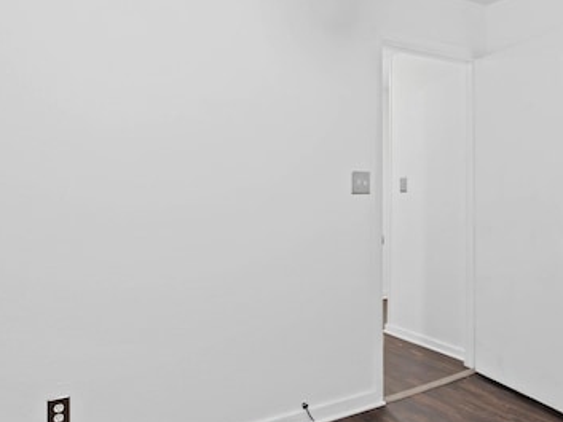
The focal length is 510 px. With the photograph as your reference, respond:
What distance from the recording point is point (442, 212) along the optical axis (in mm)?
3764

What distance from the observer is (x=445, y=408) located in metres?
2.85

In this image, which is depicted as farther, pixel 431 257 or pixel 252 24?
pixel 431 257

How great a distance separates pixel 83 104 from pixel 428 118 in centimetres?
262

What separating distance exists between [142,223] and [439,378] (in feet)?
7.19

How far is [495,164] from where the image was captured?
3.19 meters

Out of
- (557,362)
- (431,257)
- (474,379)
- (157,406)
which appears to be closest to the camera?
(157,406)

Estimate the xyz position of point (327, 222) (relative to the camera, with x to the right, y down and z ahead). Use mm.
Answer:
(253, 58, 2728)

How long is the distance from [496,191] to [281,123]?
1.53 m

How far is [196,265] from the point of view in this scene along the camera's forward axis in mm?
2392

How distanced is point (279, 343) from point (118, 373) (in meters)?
0.79

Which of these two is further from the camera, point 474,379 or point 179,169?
point 474,379

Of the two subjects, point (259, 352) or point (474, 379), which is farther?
point (474, 379)

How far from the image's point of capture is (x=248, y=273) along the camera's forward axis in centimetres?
251

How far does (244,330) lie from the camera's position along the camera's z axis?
2.51 meters

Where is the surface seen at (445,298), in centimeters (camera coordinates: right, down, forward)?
(123, 65, 376)

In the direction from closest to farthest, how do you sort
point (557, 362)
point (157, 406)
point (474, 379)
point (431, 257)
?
1. point (157, 406)
2. point (557, 362)
3. point (474, 379)
4. point (431, 257)

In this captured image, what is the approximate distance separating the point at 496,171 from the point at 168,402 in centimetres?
234

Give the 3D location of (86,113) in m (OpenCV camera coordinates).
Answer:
(-0.81, -0.41, 2.15)

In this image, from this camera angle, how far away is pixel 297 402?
2.66 metres

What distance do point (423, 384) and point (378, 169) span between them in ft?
4.61

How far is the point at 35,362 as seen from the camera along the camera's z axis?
6.81ft

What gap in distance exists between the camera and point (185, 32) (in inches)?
92.1
